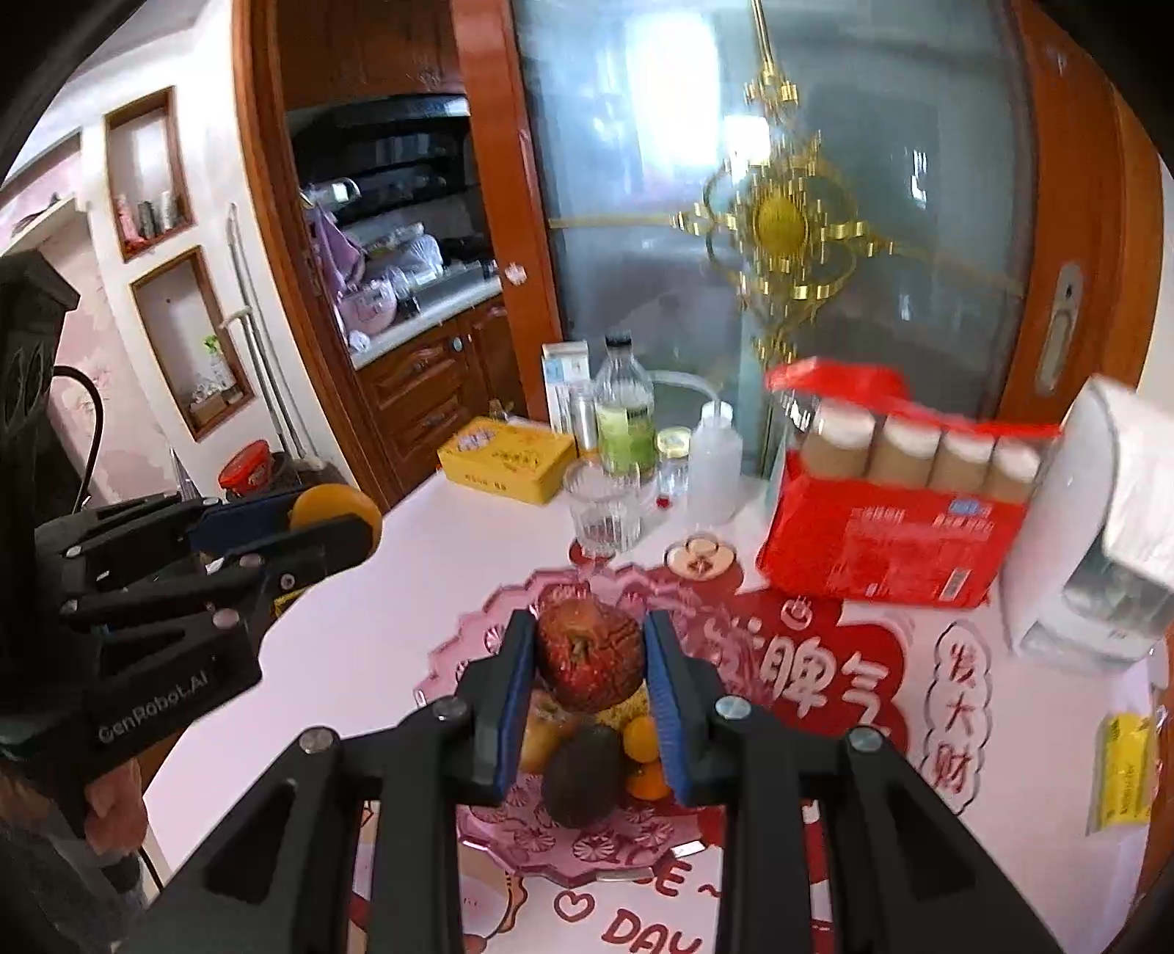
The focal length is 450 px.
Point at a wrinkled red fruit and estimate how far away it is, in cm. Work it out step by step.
Location: (588, 647)
Opposite edges: (538, 661), (643, 648)
Size in the image = √((643 − 538)² + (661 − 648)²) = 106 px
Actual size ≈ 2.7 cm
Depth = focal length × actual size ÷ size in the image = 450 × 2.7 ÷ 106 = 11.5 cm
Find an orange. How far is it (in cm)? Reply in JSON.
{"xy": [642, 746], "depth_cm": 27.5}
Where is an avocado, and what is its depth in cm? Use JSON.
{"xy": [585, 773], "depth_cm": 26.5}
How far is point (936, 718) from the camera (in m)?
0.29
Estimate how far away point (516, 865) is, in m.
0.22
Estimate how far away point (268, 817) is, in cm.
4.7
